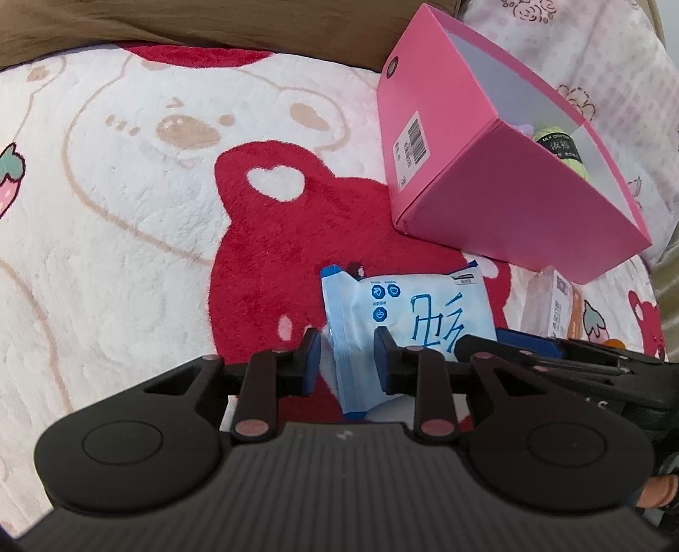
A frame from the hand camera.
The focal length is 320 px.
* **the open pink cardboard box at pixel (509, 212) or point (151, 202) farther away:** open pink cardboard box at pixel (509, 212)
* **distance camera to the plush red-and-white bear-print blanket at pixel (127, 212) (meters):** 0.151
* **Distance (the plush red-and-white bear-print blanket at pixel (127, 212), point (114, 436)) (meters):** 0.144
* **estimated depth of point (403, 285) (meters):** 0.172
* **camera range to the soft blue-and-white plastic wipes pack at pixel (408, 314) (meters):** 0.167
